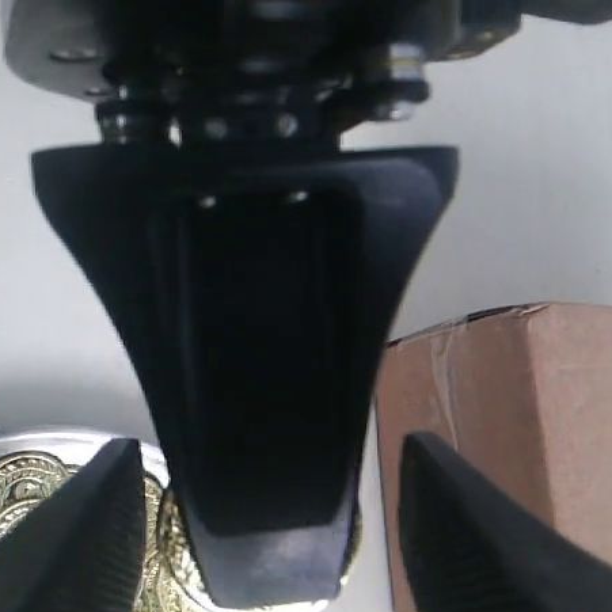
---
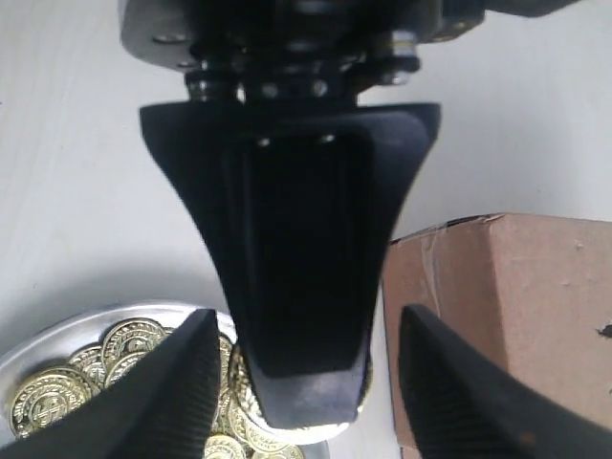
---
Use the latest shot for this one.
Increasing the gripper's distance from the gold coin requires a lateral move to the right.
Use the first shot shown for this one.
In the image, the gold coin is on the left.
